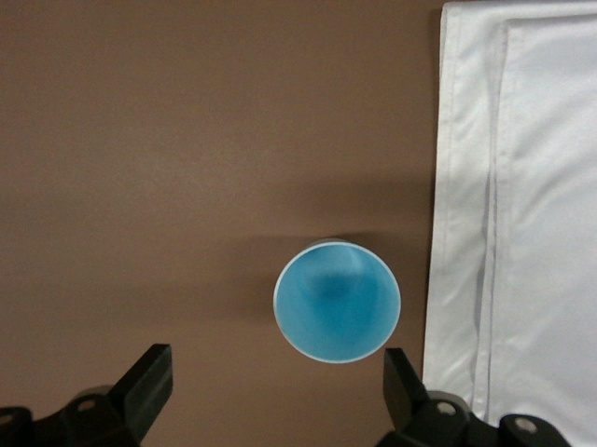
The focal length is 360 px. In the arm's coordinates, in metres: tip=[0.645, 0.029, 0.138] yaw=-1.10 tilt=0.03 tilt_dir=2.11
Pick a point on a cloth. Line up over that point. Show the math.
Cloth: pixel (532, 214)
Going straight down, the gripper lands at: (290, 307)
Gap right in the picture ≈ 0.191 m
Gap up in the picture ≈ 0.058 m
Picture right, in the arm's axes = (cos(yaw), sin(yaw)) = (cos(-1.10), sin(-1.10)) = (0.454, -0.891)
Picture up, in the arm's axes = (-sin(yaw), cos(yaw)) = (0.891, 0.454)
Move = gap right * picture right + gap up * picture up = 0.191 * (0.454, -0.891) + 0.058 * (0.891, 0.454) = (0.138, -0.144) m
Target = tip + move = (0.645, 0.029) + (0.138, -0.144) = (0.783, -0.115) m
Length of the move = sqrt(0.138^2 + (-0.144)^2) = 0.199 m
Already lined up (within 0.02 m)? 0.199 >= 0.02, so no
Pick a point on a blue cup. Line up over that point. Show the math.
Blue cup: pixel (336, 302)
Going straight down, the gripper lands at: (290, 307)
Gap right in the picture ≈ 0.034 m
Gap up in the picture ≈ -0.013 m
Picture right, in the arm's axes = (cos(yaw), sin(yaw)) = (cos(-1.10), sin(-1.10)) = (0.454, -0.891)
Picture up, in the arm's axes = (-sin(yaw), cos(yaw)) = (0.891, 0.454)
Move = gap right * picture right + gap up * picture up = 0.034 * (0.454, -0.891) + (-0.013) * (0.891, 0.454) = (0.004, -0.036) m
Target = tip + move = (0.645, 0.029) + (0.004, -0.036) = (0.649, -0.007) m
Length of the move = sqrt(0.004^2 + (-0.036)^2) = 0.036 m
Already lined up (within 0.02 m)? 0.036 >= 0.02, so no
